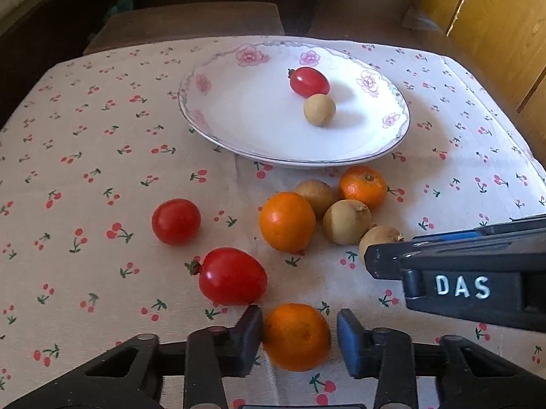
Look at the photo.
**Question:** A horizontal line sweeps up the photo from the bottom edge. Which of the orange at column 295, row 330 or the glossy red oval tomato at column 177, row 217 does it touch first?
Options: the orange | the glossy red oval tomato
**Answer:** the orange

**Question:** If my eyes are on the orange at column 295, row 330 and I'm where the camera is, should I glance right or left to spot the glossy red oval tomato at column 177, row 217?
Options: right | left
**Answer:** left

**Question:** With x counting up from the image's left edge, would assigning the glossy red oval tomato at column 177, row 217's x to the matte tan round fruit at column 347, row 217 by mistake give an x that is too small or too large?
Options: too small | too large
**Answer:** too small

